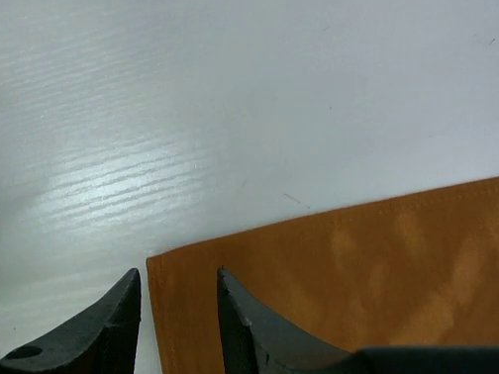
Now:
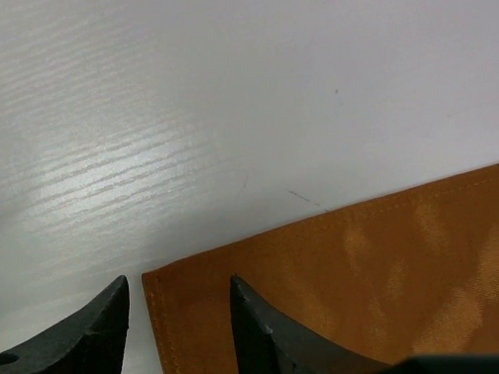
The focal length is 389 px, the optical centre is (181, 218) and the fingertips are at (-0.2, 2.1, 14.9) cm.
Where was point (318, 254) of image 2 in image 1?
[306, 251]
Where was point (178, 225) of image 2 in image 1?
[181, 216]
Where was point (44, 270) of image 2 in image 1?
[55, 249]
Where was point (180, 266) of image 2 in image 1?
[180, 253]
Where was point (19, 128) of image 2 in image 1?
[47, 120]
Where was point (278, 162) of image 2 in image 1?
[274, 166]
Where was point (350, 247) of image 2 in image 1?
[336, 247]
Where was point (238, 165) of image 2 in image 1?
[238, 167]
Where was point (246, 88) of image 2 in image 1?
[249, 100]
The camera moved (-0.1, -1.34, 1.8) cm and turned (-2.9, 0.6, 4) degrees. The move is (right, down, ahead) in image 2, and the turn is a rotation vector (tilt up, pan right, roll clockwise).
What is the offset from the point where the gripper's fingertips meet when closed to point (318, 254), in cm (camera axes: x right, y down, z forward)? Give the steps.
Same point in image 1: (306, 251)
Lens distortion: small
With the camera's turn undone = (306, 251) rotated by (2.9, -0.6, -4) degrees = (303, 223)
Parallax in y = 223 − 254 = -31 px
Pixels from centre = 223 − 218 = 5 px
Depth = (focal length × move down − pixels from centre × move ahead) ÷ parallax = (389 × (-1.34) − 5 × 1.8) ÷ (-31) = (-521.26 − 9) ÷ (-31) = -530.26 ÷ (-31) = 17.1 cm
Right of the camera = (x − centre x) × depth ÷ focal length = (318 − 181) × 17.1 ÷ 389 = 6.0 cm
Down from the camera = (y − centre y) × depth ÷ focal length = (254 − 218) × 17.1 ÷ 389 = 1.6 cm
Offset = (right, down, depth) − fingertips = (6.0, 1.6, 17.1) − (-0.2, 2.1, 14.9) = (6.2, -0.5, 2.2) cm
Between the fingers? no
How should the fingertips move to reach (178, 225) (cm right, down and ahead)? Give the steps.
Same point in image 1: (181, 216)
Lens distortion: small
With the camera's turn undone = (181, 216) rotated by (2.9, -0.6, -4) degrees = (176, 196)
Parallax in y = 196 − 225 = -29 px
Pixels from centre = 196 − 218 = -22 px
Depth = (focal length × move down − pixels from centre × move ahead) ÷ parallax = (389 × (-1.34) − (-22) × 1.8) ÷ (-29) = (-521.26 − (-39.6)) ÷ (-29) = -481.66 ÷ (-29) = 16.6 cm
Right of the camera = (x − centre x) × depth ÷ focal length = (178 − 181) × 16.6 ÷ 389 = -0.1 cm
Down from the camera = (y − centre y) × depth ÷ focal length = (225 − 218) × 16.6 ÷ 389 = 0.3 cm
Offset = (right, down, depth) − fingertips = (-0.1, 0.3, 16.6) − (-0.2, 2.1, 14.9) = (0.1, -1.8, 1.7) cm
Between the fingers? no
